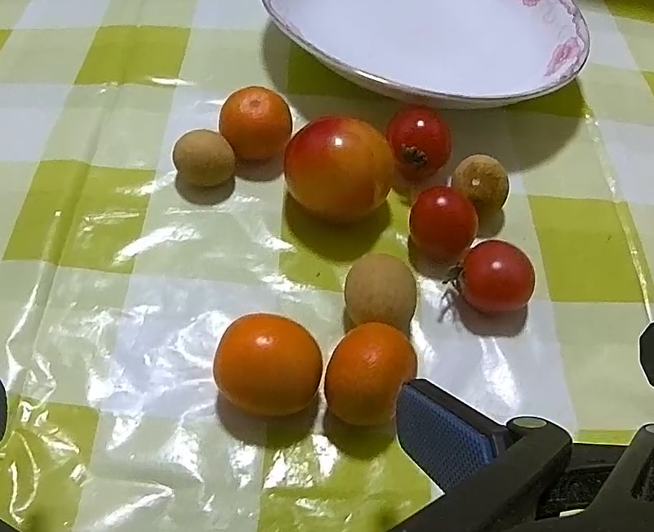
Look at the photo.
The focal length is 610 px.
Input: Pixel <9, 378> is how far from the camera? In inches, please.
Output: 7.6 in
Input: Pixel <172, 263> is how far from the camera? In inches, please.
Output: 9.1 in
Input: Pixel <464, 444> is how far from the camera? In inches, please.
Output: 4.6 in
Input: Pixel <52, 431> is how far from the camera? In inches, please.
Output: 7.2 in
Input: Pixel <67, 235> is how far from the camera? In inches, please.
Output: 9.1 in
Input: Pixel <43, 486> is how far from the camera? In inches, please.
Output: 6.8 in
